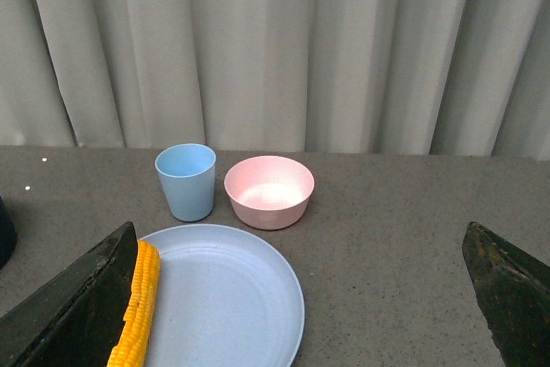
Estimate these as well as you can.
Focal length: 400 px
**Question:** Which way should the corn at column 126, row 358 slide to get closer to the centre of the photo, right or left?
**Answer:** Right

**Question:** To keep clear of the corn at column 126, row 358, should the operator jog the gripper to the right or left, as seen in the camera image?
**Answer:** Right

